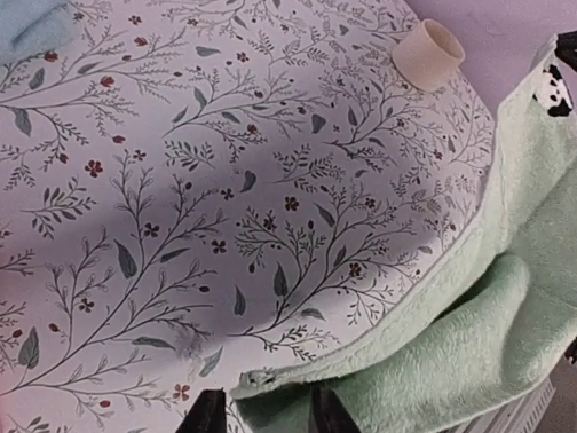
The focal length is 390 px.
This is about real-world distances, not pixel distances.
Pixel (334, 109) and pixel (485, 44): distance? No need to be exact. The Euclidean distance from pixel (334, 109) to pixel (485, 44) measures 0.48 meters.
depth of pixel (107, 76)
No need to be exact. The camera sees pixel (107, 76) at a depth of 0.36 meters.
Can you tell how far pixel (327, 431) is from the camera? No need to be exact. Pixel (327, 431) sits 0.08 meters from the camera.
Estimate depth: pixel (60, 168). No need to be exact. The distance between the lens and pixel (60, 168) is 0.31 meters.
Tell me how far it is between pixel (60, 168) and pixel (137, 221). No need to be exact. Straight-line distance, pixel (60, 168) to pixel (137, 221): 0.09 meters.
